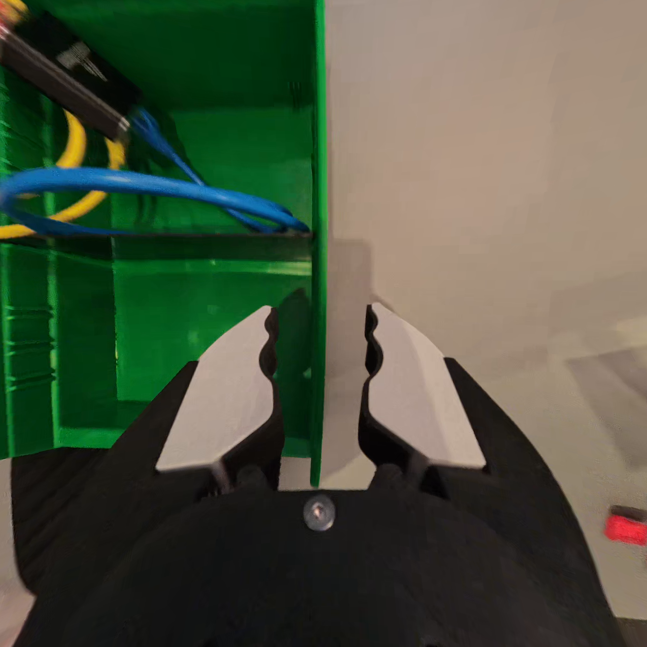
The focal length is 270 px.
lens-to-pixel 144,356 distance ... 10 inches
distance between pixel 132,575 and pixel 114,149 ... 11 inches
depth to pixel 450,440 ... 3 inches
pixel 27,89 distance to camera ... 7 inches
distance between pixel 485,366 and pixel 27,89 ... 15 inches
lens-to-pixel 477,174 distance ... 9 inches
